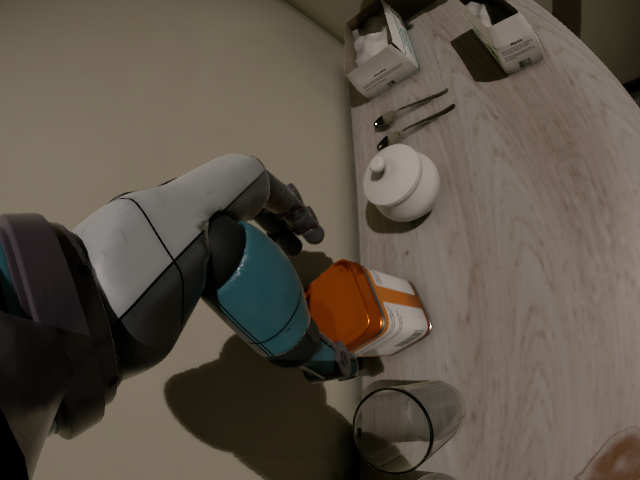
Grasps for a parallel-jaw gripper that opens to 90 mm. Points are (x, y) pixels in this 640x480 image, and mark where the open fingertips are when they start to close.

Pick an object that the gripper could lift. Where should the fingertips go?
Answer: [[370, 208], [416, 145]]

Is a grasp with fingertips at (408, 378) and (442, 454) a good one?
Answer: Yes

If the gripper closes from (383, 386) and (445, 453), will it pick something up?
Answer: Yes

